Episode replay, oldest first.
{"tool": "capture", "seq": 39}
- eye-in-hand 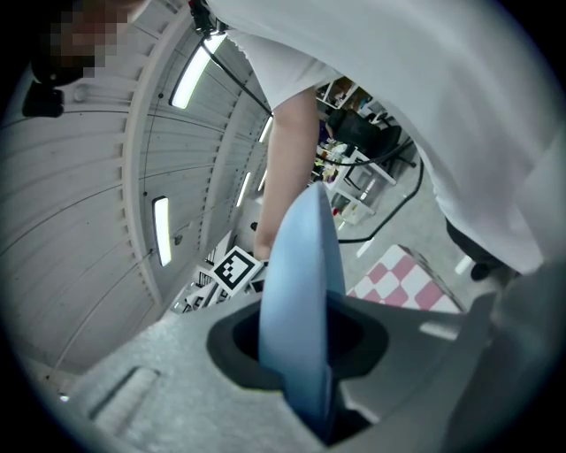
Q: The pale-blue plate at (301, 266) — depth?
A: Roughly 8.3 cm.
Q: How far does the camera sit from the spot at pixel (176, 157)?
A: Roughly 163.2 cm.
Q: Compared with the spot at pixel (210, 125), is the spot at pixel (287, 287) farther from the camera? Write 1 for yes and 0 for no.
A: 0
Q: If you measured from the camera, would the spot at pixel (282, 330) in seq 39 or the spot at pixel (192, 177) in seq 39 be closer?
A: The spot at pixel (282, 330) in seq 39.
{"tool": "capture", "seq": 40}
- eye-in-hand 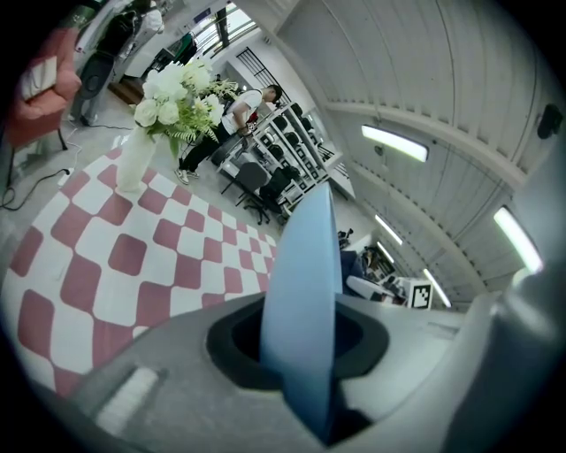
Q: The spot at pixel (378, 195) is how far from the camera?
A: Roughly 353.2 cm.
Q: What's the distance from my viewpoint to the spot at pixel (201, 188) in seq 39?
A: Roughly 263.3 cm.
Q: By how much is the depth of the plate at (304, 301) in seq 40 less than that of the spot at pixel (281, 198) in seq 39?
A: 16.2 cm.
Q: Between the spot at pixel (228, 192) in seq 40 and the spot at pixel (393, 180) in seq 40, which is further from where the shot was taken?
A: The spot at pixel (393, 180) in seq 40.
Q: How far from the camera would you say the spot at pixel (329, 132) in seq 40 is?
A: Roughly 300.1 cm.
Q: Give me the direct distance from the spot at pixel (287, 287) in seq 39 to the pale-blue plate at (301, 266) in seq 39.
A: Roughly 1.5 cm.
